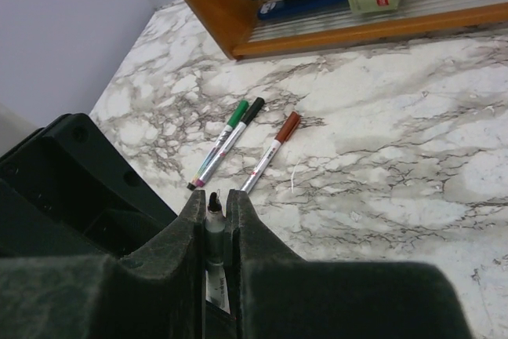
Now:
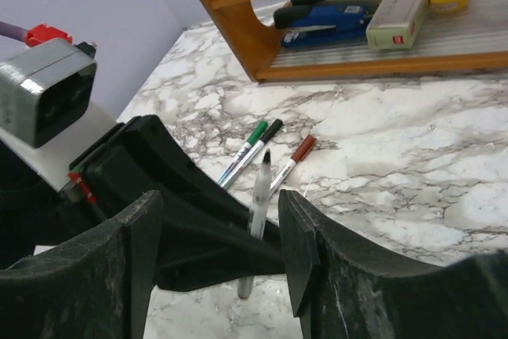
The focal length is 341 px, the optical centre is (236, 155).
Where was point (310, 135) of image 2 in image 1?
[294, 112]
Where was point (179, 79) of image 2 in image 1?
[153, 63]
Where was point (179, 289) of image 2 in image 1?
hidden
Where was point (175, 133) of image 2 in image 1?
[152, 120]
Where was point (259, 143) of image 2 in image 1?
[241, 124]
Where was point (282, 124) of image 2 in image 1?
[264, 102]
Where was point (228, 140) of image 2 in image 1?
[208, 124]
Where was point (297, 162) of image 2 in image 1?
[282, 142]
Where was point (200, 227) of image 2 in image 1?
moved
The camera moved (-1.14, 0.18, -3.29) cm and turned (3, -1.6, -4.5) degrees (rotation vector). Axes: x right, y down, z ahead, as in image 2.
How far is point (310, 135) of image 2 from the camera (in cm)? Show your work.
In image 1: (294, 112)
Lens distortion: small
With the camera's turn undone = (294, 112) rotated by (-3, 1.6, 4.5) degrees = (306, 135)
Parallax in x = 306 - 310 = -4 px, too small to triangulate
Estimated depth ≈ 43.6 cm
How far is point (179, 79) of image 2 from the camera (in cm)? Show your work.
In image 1: (153, 63)
Lens distortion: small
With the camera's turn undone = (153, 63) rotated by (-3, 1.6, 4.5) degrees = (171, 77)
Parallax in x = 171 - 179 = -8 px, too small to triangulate
Estimated depth ≈ 74.1 cm
